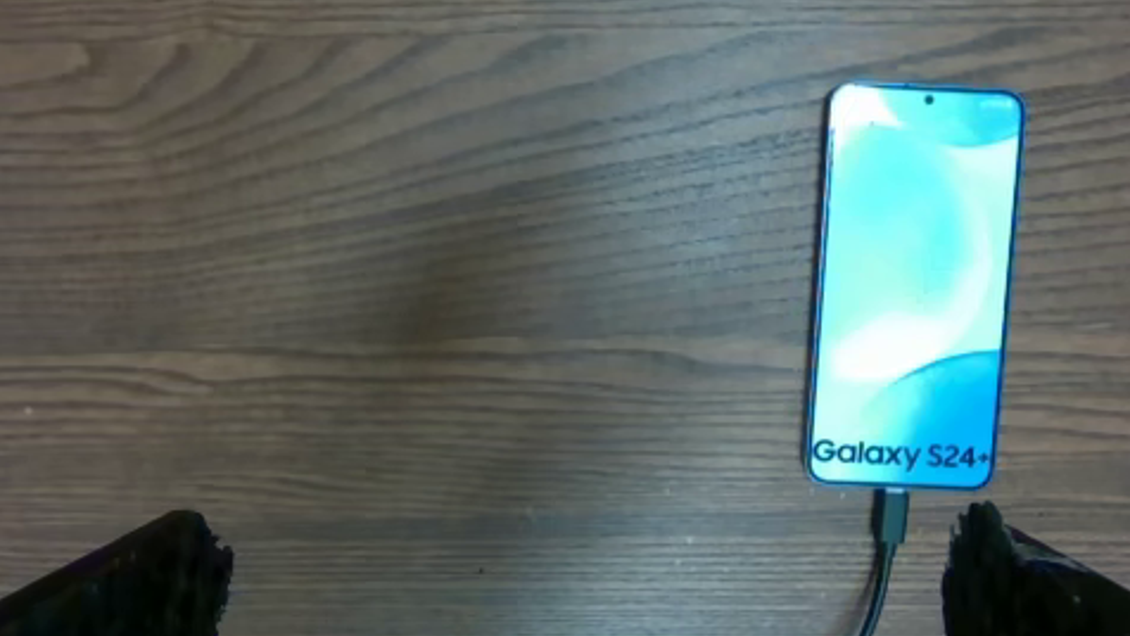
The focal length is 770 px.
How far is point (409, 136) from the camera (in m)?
0.302
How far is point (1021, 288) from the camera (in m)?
0.309
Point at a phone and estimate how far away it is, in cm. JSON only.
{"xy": [922, 141], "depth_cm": 29.5}
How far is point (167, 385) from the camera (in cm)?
31.0
